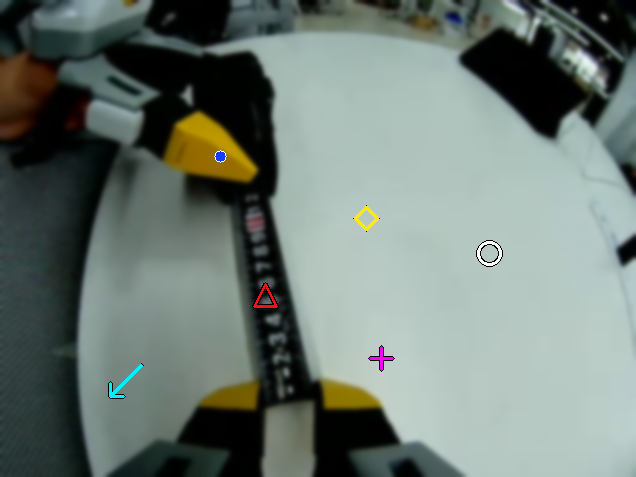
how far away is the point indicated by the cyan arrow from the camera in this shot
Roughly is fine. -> 107 millimeters
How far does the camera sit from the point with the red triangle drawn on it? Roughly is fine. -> 120 millimeters
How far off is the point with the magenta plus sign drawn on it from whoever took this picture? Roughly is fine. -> 137 millimeters
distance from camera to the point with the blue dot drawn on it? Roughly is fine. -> 125 millimeters
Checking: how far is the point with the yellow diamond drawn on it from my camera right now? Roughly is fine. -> 182 millimeters
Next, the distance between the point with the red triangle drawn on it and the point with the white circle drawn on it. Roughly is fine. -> 167 millimeters
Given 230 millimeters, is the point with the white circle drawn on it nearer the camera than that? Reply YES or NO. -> YES
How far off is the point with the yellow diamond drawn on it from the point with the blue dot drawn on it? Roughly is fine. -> 103 millimeters
